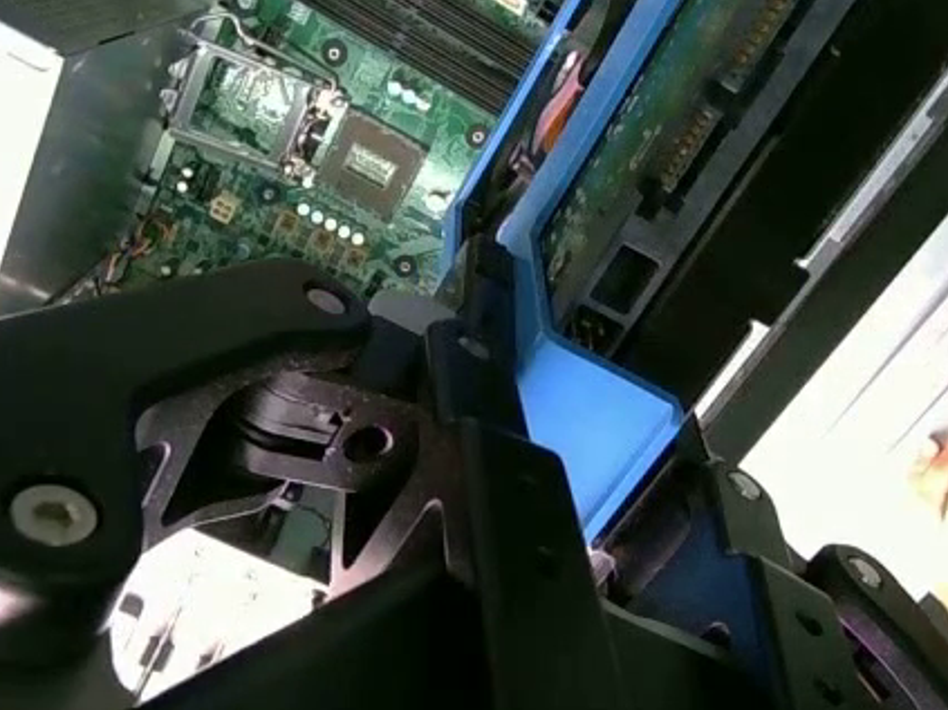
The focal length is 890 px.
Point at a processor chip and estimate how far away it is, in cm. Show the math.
Pixel: (373, 162)
Opposite edges: (333, 146), (411, 185)
Size in pixels = √((411 - 333)² + (185 - 146)²) = 87 px
Physical size ≈ 4.1 cm
Distance = focal length × physical size / size in pixels = 890 × 4.1 / 87 = 41.9 cm
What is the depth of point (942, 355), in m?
0.49
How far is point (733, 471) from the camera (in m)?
0.13
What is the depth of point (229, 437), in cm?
10.3
